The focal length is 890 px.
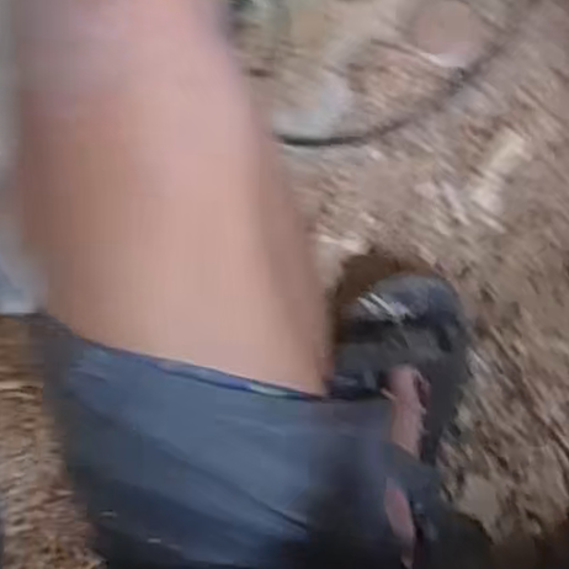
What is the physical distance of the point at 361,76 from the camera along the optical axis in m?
0.70

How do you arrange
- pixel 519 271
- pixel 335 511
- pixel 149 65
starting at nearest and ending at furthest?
pixel 149 65 < pixel 335 511 < pixel 519 271

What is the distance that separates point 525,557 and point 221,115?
16.73 inches

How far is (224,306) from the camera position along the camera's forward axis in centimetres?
43.7

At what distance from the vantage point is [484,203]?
0.68 m

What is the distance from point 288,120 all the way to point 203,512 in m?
0.36

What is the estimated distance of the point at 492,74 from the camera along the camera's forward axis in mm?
691

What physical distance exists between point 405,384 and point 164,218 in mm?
295

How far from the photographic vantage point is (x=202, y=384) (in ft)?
1.44

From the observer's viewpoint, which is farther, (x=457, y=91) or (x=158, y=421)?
(x=457, y=91)

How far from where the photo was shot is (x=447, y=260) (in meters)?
0.68

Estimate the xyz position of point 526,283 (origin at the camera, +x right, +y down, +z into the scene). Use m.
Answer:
(0.185, -0.001, 0.668)

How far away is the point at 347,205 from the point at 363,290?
2.70 inches

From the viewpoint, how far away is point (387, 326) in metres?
0.67

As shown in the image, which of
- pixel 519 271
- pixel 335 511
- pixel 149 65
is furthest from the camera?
pixel 519 271

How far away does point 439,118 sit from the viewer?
691mm

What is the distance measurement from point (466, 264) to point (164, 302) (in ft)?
1.04

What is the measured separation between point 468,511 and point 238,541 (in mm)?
287

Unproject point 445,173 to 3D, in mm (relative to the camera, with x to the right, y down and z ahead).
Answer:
(125, -87, 685)

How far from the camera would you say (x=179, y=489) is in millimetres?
443

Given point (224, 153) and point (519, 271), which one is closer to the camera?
point (224, 153)

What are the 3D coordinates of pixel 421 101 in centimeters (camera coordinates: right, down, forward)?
(10.8, -14.3, 69.4)

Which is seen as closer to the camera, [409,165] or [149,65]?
[149,65]
